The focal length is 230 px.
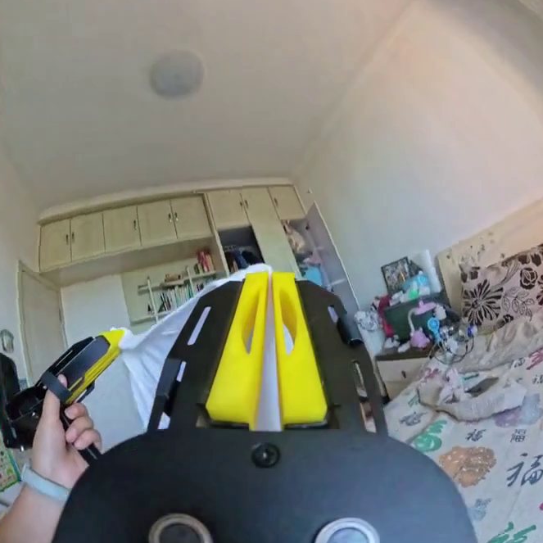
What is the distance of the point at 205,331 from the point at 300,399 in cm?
4.1

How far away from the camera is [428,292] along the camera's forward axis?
182.3cm

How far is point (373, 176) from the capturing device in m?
2.308

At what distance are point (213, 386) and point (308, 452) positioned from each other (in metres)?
0.034

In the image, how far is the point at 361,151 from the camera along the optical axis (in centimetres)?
234.0

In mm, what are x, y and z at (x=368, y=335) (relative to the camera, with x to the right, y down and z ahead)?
(967, 631, 2129)

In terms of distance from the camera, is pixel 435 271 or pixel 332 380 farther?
pixel 435 271

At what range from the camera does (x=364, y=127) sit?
2193 millimetres

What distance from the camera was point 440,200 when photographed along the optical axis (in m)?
1.714

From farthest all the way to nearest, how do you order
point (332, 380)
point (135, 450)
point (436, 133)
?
point (436, 133), point (332, 380), point (135, 450)

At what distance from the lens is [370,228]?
98.99 inches

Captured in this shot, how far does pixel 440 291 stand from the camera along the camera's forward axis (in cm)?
180.2

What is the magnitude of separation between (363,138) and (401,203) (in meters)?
0.887

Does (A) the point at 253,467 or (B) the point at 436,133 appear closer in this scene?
(A) the point at 253,467

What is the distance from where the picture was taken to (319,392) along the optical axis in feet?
0.205

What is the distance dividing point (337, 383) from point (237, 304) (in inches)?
1.96

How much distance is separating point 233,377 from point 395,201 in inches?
101.51

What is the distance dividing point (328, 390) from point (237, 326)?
0.131ft

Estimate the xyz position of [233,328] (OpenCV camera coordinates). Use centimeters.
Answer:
(-1.4, 2.1, 8.3)

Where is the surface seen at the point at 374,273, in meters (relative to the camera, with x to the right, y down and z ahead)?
(1.228, 0.016, 2.583)

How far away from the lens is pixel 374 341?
7.034 feet

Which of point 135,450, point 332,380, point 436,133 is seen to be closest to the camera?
point 135,450

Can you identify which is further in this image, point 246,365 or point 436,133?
point 436,133
